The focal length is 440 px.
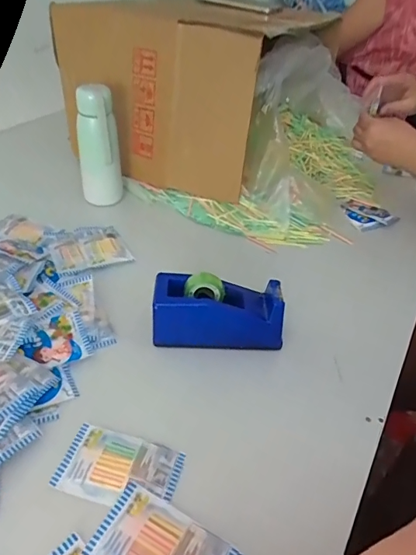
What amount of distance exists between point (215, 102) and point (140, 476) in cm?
52.3

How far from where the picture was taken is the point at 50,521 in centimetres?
35.2

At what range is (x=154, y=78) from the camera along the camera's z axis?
26.57 inches

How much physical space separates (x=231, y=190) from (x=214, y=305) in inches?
12.62

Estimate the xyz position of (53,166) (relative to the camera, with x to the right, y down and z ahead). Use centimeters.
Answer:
(-30.3, -21.7, 86.0)

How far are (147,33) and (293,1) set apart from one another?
1.375 metres

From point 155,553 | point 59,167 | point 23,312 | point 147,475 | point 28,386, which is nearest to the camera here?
point 155,553

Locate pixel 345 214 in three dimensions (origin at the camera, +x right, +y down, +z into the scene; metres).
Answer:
(0.236, -0.107, 0.749)

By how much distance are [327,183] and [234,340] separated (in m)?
0.459

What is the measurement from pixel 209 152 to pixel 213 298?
0.325m

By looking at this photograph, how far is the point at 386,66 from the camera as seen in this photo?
136.3cm

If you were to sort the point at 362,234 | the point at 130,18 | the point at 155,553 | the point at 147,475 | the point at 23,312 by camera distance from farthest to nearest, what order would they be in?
the point at 362,234, the point at 130,18, the point at 23,312, the point at 147,475, the point at 155,553

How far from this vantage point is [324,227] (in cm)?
71.1

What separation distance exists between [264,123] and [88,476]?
0.544 m

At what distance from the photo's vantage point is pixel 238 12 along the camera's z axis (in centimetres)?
75.5

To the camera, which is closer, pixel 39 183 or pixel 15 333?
pixel 15 333

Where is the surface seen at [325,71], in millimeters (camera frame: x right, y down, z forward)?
(214, -374, 796)

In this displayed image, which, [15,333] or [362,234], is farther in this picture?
[362,234]

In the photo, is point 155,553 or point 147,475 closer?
point 155,553

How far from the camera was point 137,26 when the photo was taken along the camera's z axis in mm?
641

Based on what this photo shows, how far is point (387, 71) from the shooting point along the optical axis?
1.381m

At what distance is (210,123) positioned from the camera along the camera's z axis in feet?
2.242

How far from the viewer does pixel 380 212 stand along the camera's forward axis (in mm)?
741
